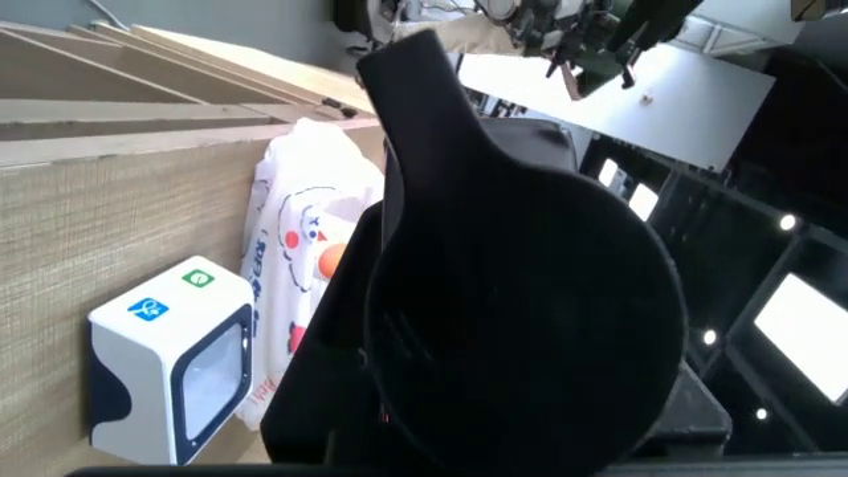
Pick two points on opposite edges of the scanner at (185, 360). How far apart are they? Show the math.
Physical span: about 11.0 cm
Edge pixels: (86, 360), (251, 360)
Span in pixels = 251 - 86 = 165 px
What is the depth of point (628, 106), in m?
3.770
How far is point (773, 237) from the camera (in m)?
3.174
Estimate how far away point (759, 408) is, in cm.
287.1
